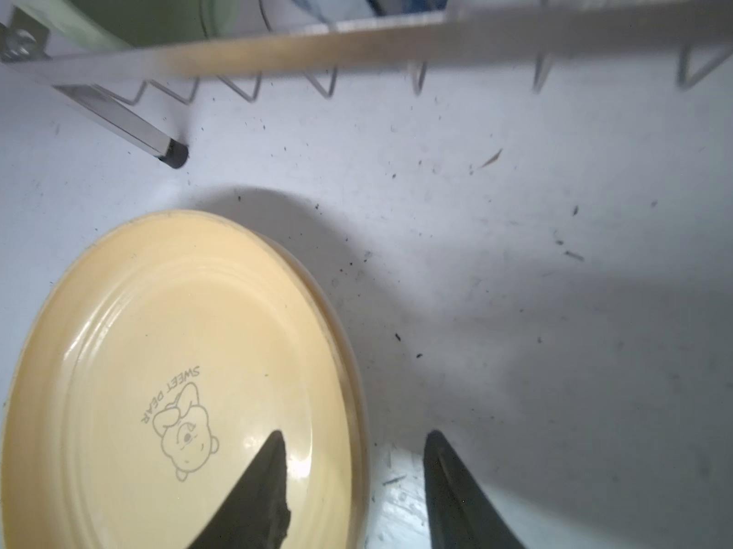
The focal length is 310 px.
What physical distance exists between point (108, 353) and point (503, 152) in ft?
0.76

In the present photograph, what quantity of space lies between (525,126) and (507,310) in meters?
0.08

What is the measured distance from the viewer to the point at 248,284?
0.15 m

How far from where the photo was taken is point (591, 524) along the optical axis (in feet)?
0.38

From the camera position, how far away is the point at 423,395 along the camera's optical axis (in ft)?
0.45

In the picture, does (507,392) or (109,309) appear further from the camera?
(109,309)

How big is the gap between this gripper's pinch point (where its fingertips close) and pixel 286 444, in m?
0.06

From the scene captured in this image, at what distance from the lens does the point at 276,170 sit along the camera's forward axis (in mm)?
173

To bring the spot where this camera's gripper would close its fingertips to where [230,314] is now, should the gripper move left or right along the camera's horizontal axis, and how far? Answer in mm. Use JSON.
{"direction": "left", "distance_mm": 64}

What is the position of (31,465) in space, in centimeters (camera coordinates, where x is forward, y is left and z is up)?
(16.1, 18.1, -9.6)

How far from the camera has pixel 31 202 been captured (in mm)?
240

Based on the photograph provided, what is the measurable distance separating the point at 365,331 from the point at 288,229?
67mm

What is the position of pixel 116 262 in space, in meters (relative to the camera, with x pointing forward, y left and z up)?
(0.160, 0.134, 0.006)

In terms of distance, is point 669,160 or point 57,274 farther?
point 57,274

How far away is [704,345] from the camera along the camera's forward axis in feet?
0.37

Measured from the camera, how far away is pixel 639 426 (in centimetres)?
11.6

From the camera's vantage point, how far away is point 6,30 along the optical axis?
118 millimetres

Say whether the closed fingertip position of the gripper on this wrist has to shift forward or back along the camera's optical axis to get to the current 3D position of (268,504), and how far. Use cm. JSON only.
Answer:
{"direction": "back", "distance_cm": 1.9}

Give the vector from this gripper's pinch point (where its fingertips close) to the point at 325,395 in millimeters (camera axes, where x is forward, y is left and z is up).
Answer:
(33, 13, 2)

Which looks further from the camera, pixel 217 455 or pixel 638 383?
pixel 217 455

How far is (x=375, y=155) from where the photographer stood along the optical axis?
0.16m

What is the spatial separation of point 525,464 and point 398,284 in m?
0.08

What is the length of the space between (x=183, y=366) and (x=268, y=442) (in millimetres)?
100

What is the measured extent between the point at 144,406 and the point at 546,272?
8.18 inches

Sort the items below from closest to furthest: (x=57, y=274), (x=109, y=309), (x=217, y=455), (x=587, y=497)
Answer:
(x=587, y=497) → (x=217, y=455) → (x=109, y=309) → (x=57, y=274)

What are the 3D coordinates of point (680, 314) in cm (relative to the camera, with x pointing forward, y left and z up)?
(11.6, -11.3, -1.4)

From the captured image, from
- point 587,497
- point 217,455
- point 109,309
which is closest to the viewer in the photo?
point 587,497
